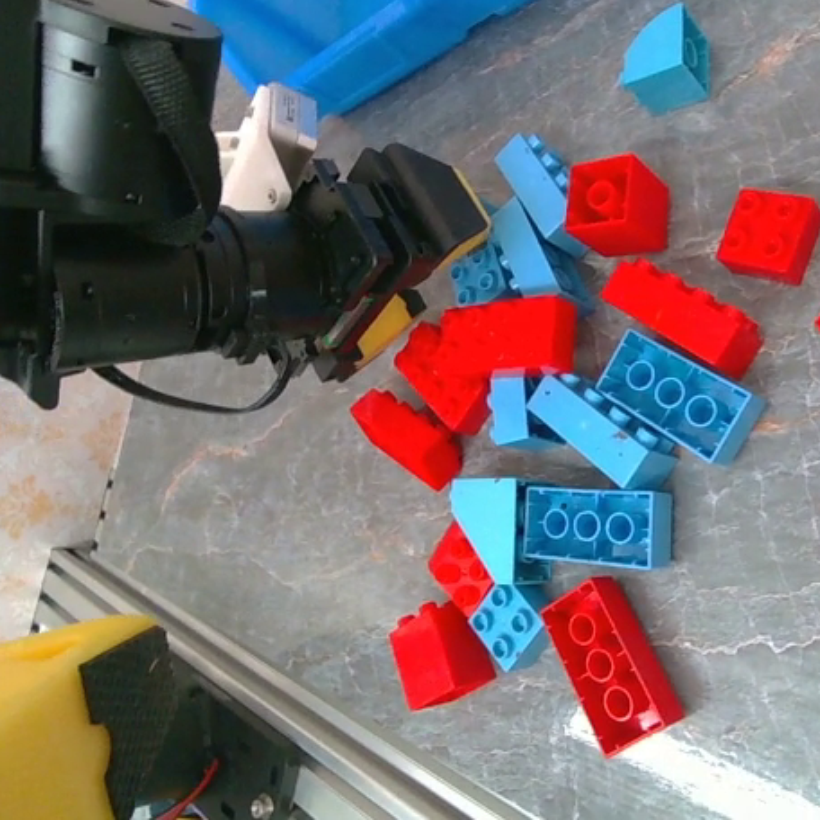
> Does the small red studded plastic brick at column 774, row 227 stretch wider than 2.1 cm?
yes
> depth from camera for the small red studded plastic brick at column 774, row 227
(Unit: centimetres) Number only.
28.2
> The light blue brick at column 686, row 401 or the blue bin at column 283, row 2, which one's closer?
light blue brick
